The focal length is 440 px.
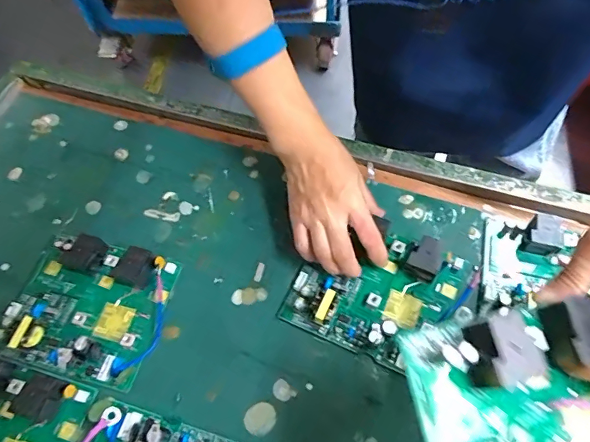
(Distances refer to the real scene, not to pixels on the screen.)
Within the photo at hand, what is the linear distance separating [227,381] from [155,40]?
1070mm

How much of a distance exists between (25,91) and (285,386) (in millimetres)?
444

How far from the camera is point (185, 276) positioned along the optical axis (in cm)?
39.9

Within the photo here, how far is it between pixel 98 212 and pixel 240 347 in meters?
0.199

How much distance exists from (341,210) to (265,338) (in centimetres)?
12.7

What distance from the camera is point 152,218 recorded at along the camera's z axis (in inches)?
16.91

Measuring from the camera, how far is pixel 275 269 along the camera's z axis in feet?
1.302

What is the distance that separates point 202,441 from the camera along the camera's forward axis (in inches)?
13.08

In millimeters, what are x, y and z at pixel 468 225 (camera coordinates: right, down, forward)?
(164, 5, 405)

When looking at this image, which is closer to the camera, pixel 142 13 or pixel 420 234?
pixel 420 234

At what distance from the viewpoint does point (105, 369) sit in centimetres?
35.8

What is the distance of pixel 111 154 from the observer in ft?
1.537

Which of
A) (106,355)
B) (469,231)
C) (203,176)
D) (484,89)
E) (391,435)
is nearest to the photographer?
(391,435)

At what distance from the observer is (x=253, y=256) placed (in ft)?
1.324

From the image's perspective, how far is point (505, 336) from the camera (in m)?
0.198

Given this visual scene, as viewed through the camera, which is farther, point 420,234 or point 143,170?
point 143,170

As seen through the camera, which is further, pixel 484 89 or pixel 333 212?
pixel 484 89

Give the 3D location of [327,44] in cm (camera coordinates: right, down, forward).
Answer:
(8.1, -43.0, 105.9)

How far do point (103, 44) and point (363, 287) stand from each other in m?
0.994

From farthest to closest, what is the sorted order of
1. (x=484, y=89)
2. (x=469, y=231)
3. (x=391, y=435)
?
1. (x=484, y=89)
2. (x=469, y=231)
3. (x=391, y=435)

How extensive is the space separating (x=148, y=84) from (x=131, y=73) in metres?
0.058

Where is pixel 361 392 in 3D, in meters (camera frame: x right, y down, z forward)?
(0.053, 0.136, 0.343)

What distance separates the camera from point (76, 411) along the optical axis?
35.0 centimetres
